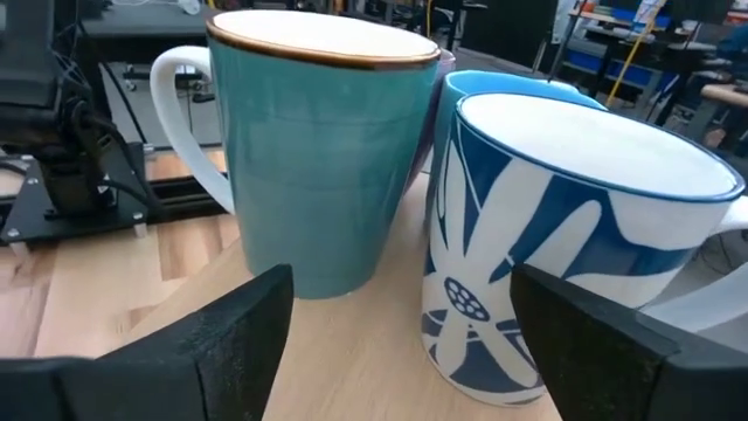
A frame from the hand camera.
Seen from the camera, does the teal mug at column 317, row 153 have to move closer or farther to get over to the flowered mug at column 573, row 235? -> Closer.
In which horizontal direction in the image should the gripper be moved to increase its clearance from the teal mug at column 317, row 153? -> Right.
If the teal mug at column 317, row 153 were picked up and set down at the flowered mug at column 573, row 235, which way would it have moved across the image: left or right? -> Right.
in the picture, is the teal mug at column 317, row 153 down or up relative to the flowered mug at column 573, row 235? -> Up.
